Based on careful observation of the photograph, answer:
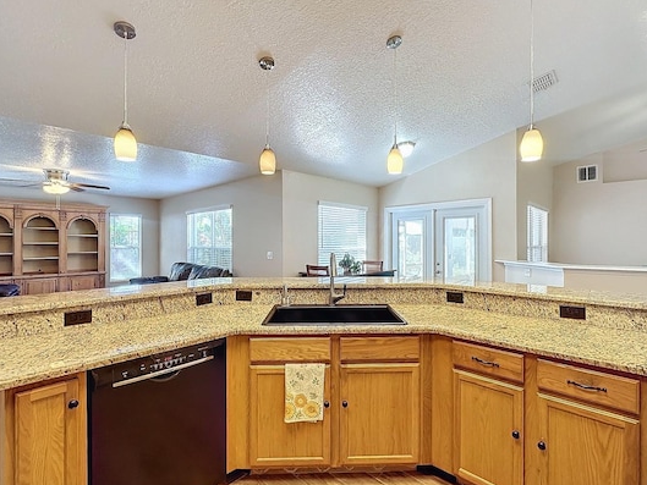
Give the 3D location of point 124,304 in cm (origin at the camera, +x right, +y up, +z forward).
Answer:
(-121, -38, 204)

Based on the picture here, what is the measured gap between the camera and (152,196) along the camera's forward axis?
7928 millimetres

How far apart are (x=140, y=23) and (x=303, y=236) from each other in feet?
12.4

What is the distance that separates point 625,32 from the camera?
2.78 m

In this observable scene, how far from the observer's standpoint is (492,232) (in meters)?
5.11

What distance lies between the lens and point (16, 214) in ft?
21.3

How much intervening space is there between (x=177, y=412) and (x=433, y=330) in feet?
4.56

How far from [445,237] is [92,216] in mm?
7430

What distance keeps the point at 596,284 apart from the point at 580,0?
2.82 m

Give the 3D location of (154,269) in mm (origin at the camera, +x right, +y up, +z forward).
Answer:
(-4249, -674, 8458)

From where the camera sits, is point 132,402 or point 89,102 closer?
point 132,402

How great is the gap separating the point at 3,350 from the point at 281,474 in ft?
5.11

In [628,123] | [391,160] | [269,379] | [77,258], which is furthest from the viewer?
[77,258]

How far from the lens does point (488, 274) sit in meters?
5.21

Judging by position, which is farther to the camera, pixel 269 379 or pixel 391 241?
pixel 391 241

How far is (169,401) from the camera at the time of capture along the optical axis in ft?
5.32

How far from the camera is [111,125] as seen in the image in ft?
10.8

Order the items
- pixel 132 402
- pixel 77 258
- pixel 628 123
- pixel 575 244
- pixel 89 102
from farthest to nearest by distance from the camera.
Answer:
pixel 77 258 → pixel 575 244 → pixel 628 123 → pixel 89 102 → pixel 132 402

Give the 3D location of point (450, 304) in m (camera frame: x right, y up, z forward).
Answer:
(0.92, -0.45, 2.39)

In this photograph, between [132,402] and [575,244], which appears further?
[575,244]

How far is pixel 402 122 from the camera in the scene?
401 centimetres

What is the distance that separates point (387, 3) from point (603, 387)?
249 centimetres

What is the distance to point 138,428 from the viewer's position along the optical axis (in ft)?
4.97
